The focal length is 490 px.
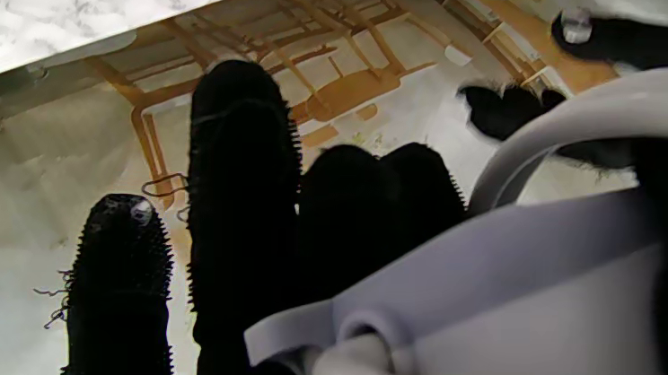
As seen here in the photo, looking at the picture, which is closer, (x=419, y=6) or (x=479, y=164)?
(x=479, y=164)

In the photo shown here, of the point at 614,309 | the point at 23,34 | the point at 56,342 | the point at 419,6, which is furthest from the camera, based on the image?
the point at 419,6

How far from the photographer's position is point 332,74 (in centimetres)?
79.4

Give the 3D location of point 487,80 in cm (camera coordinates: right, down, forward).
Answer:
(28.0, -19.4, 86.6)

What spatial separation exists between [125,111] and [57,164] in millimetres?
109

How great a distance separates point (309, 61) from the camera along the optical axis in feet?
2.613

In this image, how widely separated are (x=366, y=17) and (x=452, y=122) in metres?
0.256

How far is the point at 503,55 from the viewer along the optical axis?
0.911 metres

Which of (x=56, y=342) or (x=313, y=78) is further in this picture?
(x=313, y=78)

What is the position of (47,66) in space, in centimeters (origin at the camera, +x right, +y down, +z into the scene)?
(-38.8, -16.5, 69.9)

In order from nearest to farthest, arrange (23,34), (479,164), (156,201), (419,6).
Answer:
(23,34)
(156,201)
(479,164)
(419,6)

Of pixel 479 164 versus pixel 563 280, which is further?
pixel 479 164

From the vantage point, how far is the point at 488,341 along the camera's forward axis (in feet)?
0.221

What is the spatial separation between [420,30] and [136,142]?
0.529 meters

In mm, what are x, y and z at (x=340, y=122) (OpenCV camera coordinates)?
(12, -99, 751)

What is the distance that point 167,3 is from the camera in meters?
0.453

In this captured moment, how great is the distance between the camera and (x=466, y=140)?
787 mm

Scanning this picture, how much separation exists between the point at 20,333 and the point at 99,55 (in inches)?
15.13

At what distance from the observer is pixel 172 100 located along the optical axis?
71.0 centimetres

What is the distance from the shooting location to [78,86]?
0.694 metres

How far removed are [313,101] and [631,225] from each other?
0.711 m

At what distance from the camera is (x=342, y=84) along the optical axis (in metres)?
0.786
